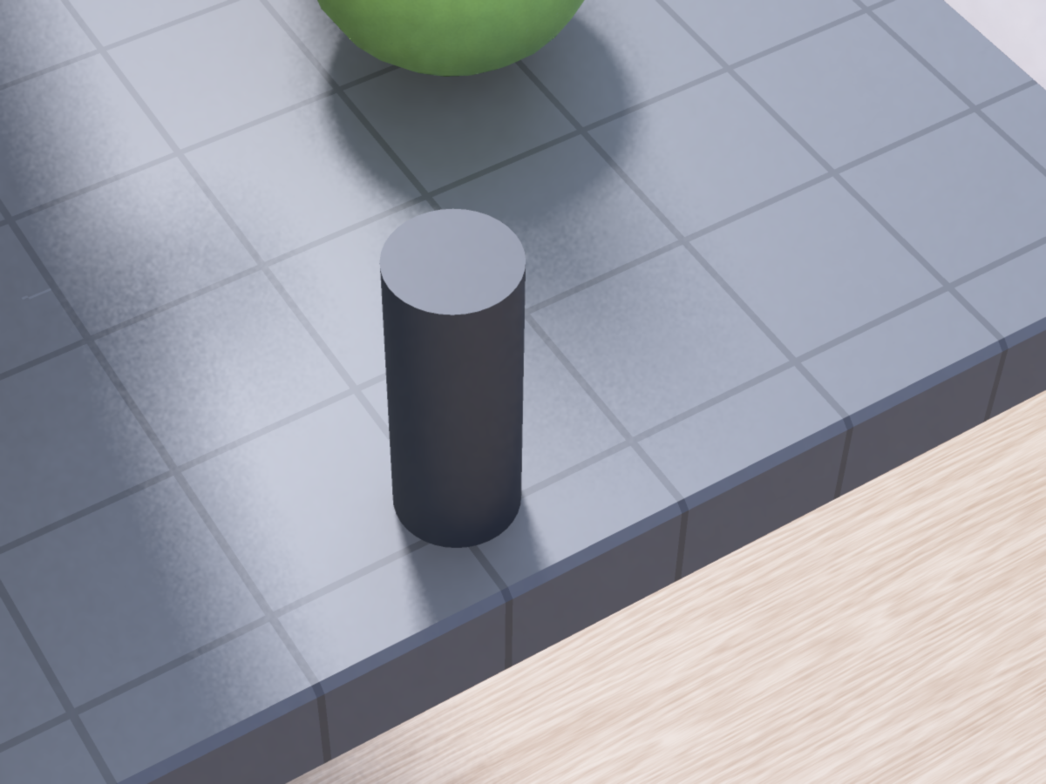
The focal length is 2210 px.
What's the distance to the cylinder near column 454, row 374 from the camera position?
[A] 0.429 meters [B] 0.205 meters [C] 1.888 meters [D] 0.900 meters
[A]
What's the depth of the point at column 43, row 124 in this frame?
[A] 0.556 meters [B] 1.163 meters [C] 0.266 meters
[A]
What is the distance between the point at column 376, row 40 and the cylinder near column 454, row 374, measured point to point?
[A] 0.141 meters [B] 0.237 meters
[A]
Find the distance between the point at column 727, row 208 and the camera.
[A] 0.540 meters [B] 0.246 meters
[A]
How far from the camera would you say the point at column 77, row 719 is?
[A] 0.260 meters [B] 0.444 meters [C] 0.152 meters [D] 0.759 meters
[B]
